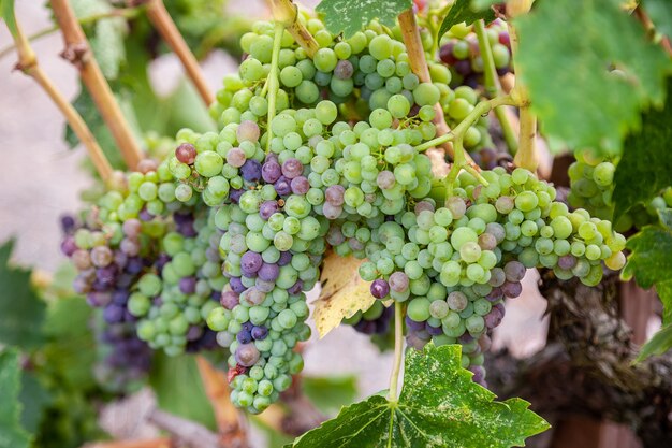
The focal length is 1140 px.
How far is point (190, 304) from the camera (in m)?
0.70
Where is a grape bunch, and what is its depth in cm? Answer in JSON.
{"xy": [470, 53], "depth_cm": 69.8}
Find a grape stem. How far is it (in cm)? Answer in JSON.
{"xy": [59, 101], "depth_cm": 76.4}
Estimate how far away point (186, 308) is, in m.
0.70
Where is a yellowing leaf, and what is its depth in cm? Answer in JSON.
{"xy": [340, 292], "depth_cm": 63.4}
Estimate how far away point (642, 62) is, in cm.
48.2
